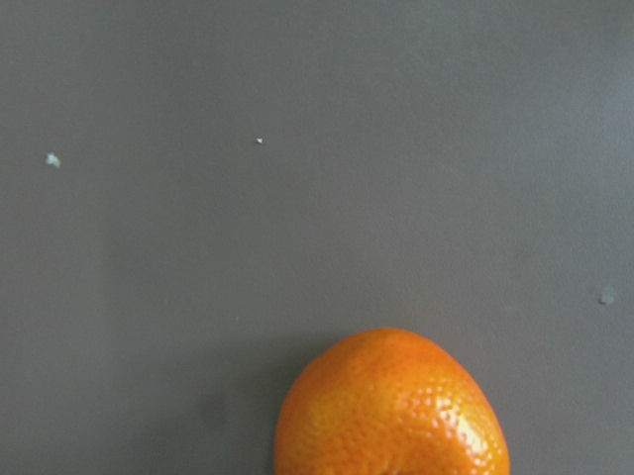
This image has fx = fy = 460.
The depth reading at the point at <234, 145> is 181 millimetres.
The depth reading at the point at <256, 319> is 181 millimetres.
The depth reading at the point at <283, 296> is 180 millimetres.
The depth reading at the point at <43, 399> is 188 millimetres.
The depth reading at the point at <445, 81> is 175 millimetres.
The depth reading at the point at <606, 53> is 171 millimetres.
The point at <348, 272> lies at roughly 178 millimetres from the camera.
